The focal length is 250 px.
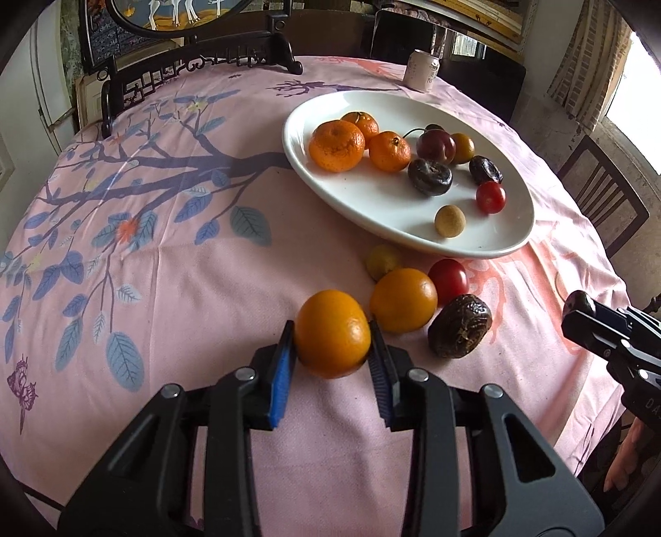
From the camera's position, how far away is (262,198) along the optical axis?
0.187 m

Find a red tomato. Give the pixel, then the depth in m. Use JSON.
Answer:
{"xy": [448, 279], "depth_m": 0.142}

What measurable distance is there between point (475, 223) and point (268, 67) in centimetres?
50.3

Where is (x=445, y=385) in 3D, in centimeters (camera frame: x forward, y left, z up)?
(7.0, -3.8, -4.0)

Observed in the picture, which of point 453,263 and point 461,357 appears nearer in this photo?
point 461,357

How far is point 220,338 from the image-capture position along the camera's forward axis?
0.127 m

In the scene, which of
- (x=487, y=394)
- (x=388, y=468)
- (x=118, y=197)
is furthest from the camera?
(x=118, y=197)

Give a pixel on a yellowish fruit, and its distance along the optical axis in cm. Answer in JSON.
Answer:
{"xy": [383, 261], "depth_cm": 14.6}

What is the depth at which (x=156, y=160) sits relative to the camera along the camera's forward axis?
0.686 feet

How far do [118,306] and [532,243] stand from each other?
36.2cm

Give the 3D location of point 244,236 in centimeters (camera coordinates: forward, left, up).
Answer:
(16.6, 5.8, 1.8)

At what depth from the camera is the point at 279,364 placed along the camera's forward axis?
85 mm

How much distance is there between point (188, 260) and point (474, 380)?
0.201 m

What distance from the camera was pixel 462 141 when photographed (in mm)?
218

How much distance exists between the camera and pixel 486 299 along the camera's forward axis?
162mm

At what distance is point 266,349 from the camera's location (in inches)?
3.86

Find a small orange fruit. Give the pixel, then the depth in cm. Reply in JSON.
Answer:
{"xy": [331, 333], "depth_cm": 9.5}

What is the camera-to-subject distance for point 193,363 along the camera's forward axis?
0.117 meters

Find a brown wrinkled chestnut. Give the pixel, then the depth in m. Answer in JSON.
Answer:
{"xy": [460, 325], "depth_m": 0.118}

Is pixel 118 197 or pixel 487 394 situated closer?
pixel 487 394

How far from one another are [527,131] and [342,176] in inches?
64.62
